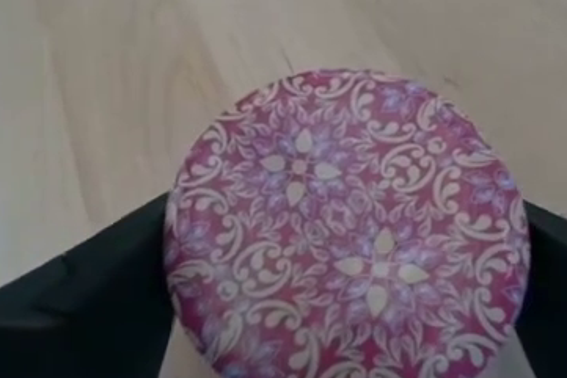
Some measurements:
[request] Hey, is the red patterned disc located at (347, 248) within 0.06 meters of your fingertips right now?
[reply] yes
